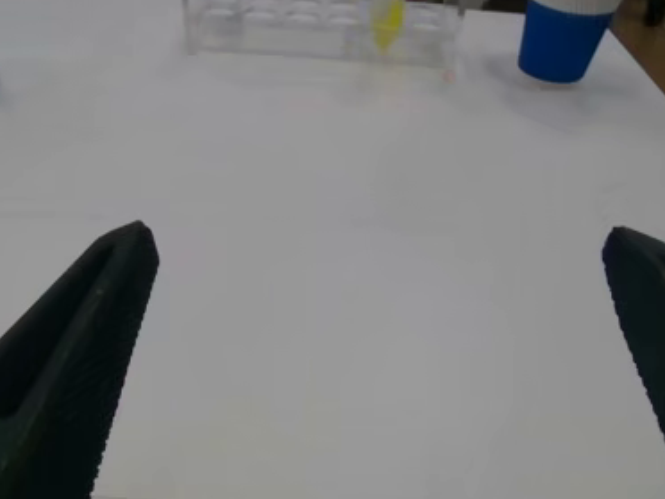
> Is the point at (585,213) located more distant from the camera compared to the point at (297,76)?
no
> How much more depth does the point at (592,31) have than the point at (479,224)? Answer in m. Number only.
0.107
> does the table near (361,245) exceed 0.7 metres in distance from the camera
no
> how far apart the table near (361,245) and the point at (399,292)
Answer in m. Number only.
0.042
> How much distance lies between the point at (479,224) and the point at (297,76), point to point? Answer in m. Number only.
0.227
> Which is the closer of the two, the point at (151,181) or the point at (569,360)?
point at (569,360)
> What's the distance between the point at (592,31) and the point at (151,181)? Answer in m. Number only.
0.363
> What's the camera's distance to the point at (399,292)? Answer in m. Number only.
0.312
